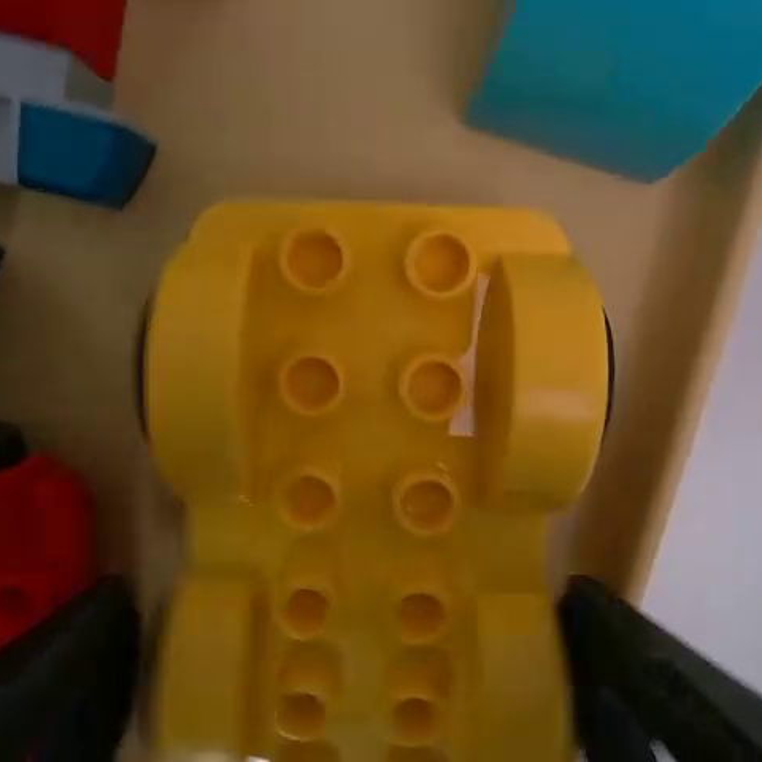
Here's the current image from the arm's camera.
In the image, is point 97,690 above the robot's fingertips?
No.
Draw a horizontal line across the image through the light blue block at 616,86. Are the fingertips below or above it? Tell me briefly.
The fingertips appear below the light blue block at 616,86 in the image.
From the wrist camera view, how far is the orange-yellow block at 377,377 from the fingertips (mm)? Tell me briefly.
Approximately 39 millimetres.
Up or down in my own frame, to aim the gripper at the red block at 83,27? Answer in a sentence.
It's up in the gripper's frame.
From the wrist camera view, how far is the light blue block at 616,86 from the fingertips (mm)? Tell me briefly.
Approximately 84 millimetres.
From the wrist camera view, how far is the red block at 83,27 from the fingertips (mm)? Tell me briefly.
Approximately 94 millimetres.
